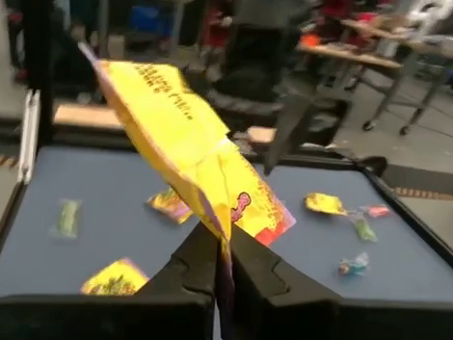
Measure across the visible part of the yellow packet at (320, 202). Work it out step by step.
True size ≈ 7.5 cm
Endpoints: (304, 199), (343, 207)
Size in pixels = √((343 - 304)² + (207 - 199)²) = 40 px
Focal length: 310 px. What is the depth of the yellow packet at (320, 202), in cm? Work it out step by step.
Distance from the camera = focal length · true size / size in pixels = 310 · 7.5 / 40 = 58.1 cm
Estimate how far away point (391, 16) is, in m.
3.400
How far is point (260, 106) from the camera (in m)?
0.294
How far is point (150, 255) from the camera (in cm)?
43.2
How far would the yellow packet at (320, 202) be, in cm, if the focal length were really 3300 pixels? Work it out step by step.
Distance from the camera = focal length · true size / size in pixels = 3300 · 7.5 / 40 = 618.8 cm
